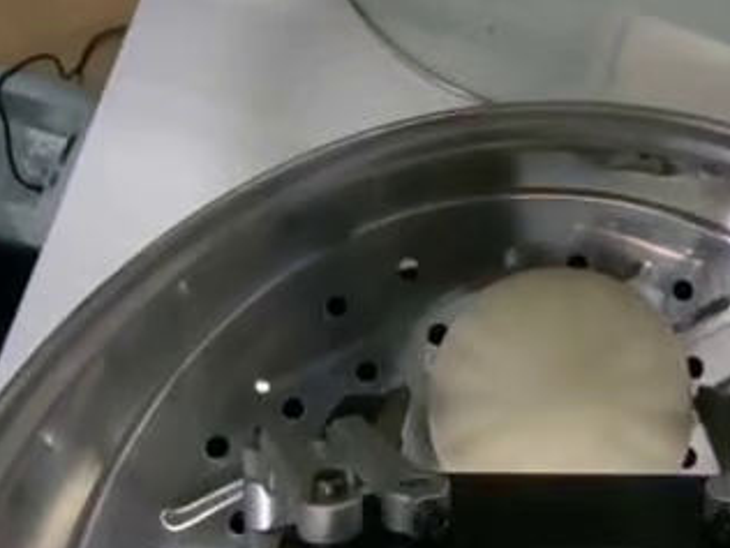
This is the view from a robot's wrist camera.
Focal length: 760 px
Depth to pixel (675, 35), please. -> Along the camera's viewing axis, pixel (675, 35) is 19.5 cm out.
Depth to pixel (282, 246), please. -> Along the camera's viewing axis, pixel (282, 246) is 21.5 cm out.
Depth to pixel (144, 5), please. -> Along the camera's viewing axis, pixel (144, 5) is 43.2 cm out.
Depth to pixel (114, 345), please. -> Along the camera's viewing axis, pixel (114, 345) is 19.1 cm out.
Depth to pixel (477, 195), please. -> Along the camera's viewing axis, pixel (477, 195) is 23.2 cm out.
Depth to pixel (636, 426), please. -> Along the camera's viewing axis, pixel (636, 426) is 19.8 cm out.
